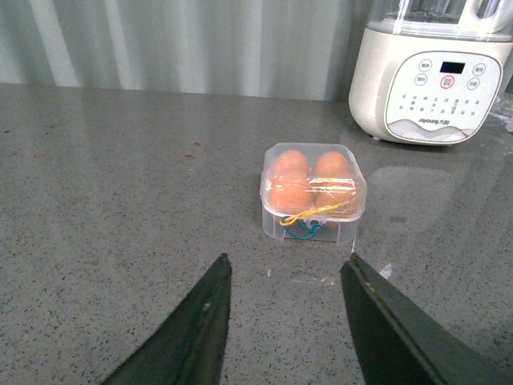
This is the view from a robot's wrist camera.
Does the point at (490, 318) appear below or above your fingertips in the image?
Below.
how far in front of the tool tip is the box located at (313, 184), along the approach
0.190 metres.
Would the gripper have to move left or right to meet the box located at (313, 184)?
Right.
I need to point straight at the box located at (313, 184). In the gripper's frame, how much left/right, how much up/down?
Right: 0.045 metres, down: 0.070 metres.
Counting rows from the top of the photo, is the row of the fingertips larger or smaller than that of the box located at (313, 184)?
Larger.
